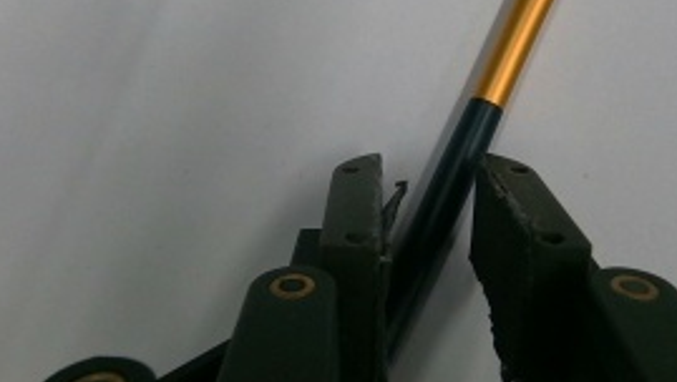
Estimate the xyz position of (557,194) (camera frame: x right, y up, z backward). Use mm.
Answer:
(48, -1, -116)

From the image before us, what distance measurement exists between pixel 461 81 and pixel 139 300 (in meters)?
0.083

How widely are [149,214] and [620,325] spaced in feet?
0.306

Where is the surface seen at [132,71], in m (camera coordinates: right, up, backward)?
(-0.044, 0.026, -0.121)

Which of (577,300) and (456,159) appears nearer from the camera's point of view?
(577,300)

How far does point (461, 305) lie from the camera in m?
0.115

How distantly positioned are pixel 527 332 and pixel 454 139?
0.052 metres

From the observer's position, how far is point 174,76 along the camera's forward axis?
0.121 meters

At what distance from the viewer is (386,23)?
0.119 meters

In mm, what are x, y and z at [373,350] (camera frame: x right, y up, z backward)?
(5, -21, -72)

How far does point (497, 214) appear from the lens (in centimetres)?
8.3

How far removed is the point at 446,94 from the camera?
11.8cm

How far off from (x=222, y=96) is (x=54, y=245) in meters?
0.047

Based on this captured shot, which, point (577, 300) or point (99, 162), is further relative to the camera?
point (99, 162)

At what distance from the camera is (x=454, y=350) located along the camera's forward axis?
11.5 cm

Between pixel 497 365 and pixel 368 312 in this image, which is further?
pixel 497 365

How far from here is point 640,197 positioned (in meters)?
0.115

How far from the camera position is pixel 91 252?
0.391ft

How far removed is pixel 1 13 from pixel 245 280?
0.260ft

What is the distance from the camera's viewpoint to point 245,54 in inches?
4.74

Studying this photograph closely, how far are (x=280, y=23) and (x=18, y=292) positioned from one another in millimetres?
79
